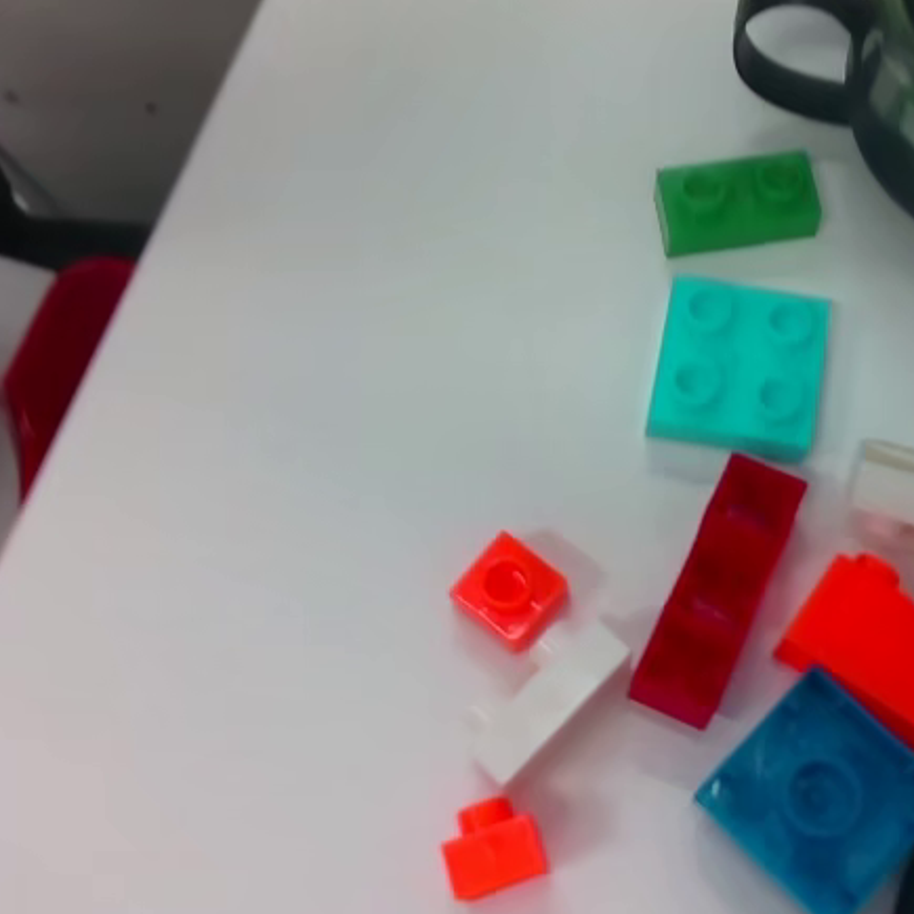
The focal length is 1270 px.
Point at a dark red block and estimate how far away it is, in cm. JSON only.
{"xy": [683, 673], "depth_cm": 21.9}
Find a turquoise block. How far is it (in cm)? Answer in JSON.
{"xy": [744, 347], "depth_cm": 24.3}
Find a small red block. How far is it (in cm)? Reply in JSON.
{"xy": [511, 589], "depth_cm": 22.7}
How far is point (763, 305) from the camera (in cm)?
24.6
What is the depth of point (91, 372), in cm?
24.7
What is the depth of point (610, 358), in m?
0.251
